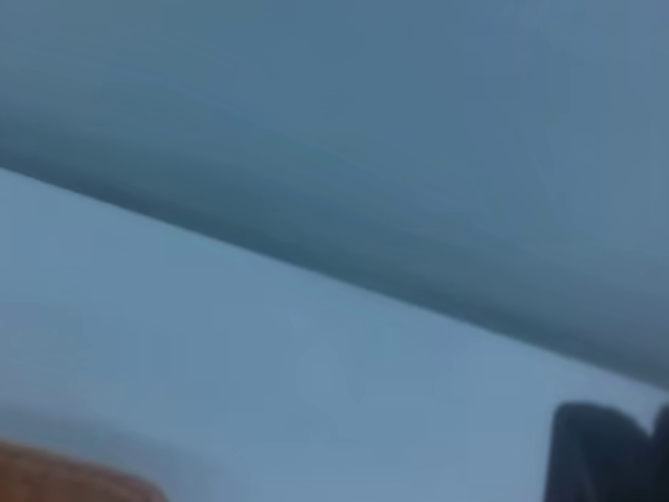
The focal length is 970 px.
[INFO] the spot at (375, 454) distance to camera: 26.6 in
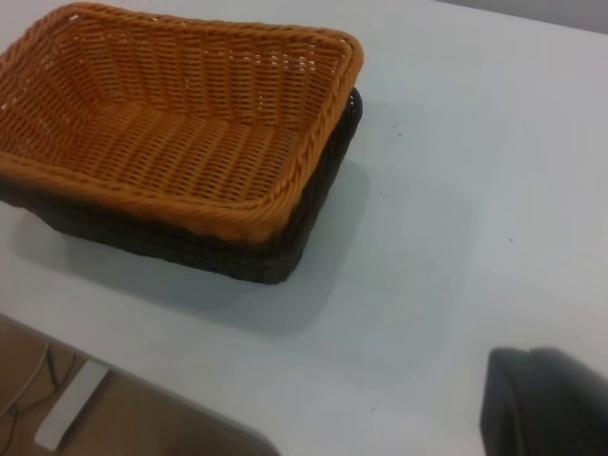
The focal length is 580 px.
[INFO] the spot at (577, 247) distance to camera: 16.2 in
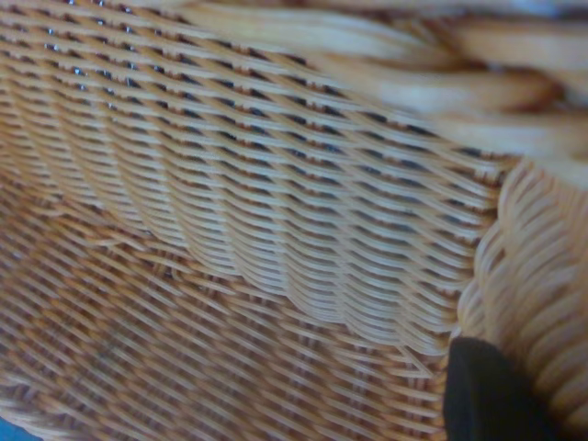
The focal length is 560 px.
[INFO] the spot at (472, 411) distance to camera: 3.8 in
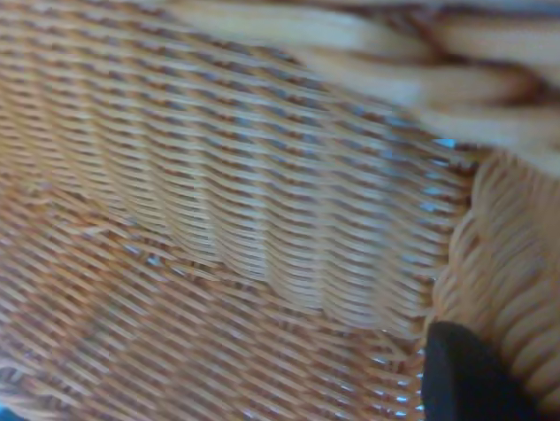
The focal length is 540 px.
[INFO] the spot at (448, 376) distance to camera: 4.0 in
